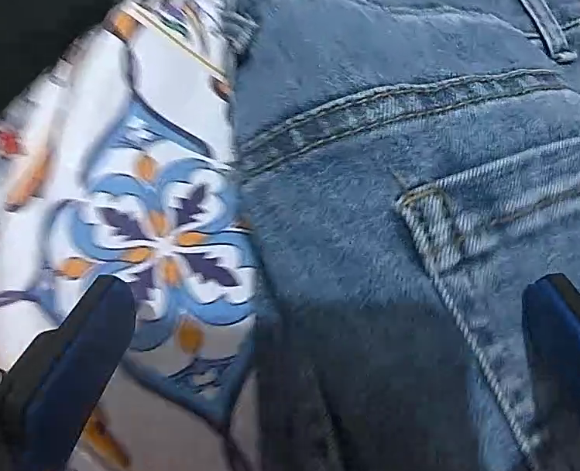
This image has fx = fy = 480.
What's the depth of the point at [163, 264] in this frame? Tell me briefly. About 0.149m from the camera.
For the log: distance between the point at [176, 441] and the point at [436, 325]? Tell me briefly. Just about 0.080m.
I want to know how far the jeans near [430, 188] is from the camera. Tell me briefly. Estimated at 0.114m.
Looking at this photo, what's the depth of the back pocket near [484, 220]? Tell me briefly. Depth: 0.112m.
